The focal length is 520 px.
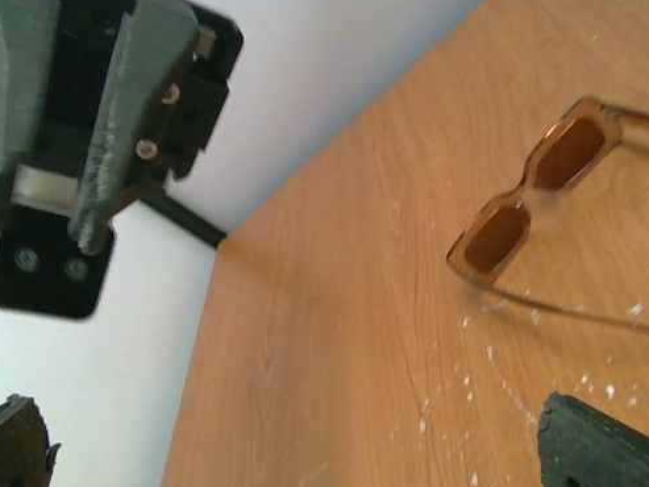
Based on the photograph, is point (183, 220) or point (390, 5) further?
point (183, 220)

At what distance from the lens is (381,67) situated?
73.4 centimetres

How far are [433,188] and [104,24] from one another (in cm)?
39.3

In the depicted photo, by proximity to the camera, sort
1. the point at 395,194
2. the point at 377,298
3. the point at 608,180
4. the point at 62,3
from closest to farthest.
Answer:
the point at 62,3, the point at 608,180, the point at 377,298, the point at 395,194

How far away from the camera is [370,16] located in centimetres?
68.9

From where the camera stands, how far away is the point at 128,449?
2.046ft

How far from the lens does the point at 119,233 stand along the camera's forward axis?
803 mm

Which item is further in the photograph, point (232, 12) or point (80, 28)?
point (232, 12)

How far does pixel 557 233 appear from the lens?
0.363 meters

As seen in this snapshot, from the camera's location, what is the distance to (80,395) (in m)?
0.616

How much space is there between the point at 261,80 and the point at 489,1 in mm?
319

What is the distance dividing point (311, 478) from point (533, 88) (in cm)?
38.4

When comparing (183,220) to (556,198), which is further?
(183,220)

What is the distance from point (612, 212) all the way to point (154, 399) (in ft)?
1.936

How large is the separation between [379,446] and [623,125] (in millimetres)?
279

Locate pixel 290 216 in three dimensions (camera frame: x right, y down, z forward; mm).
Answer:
(-49, -38, 730)

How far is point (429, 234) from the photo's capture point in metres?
0.469

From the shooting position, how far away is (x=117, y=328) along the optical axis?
70.6 centimetres

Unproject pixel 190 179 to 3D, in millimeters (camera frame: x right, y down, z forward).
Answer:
(-233, -110, 876)

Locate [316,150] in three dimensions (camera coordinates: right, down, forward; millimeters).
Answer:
(-14, -149, 830)

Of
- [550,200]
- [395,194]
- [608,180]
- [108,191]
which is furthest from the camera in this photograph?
[395,194]

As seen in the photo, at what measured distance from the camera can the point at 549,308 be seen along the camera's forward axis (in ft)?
1.014

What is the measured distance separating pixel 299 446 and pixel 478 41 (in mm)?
470
